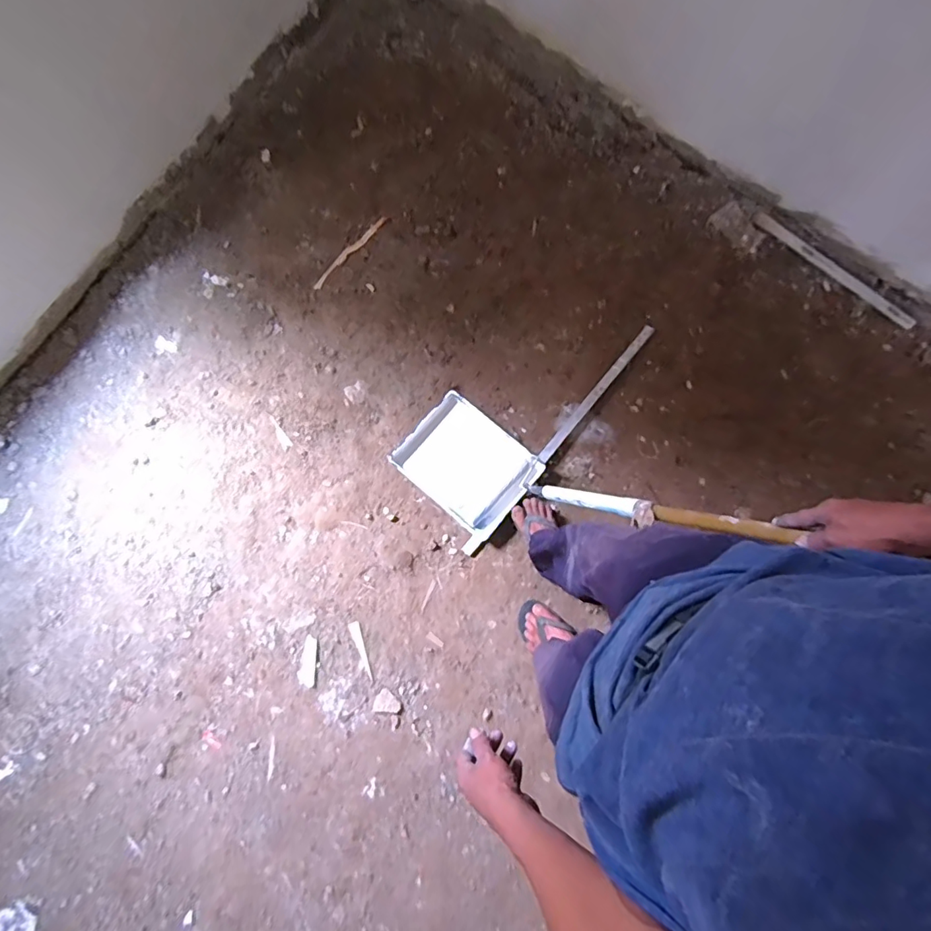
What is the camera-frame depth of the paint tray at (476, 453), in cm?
144.5
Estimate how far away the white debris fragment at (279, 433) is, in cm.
147.7
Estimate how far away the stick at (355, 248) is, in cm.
160.0
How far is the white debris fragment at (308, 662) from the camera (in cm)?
127.6
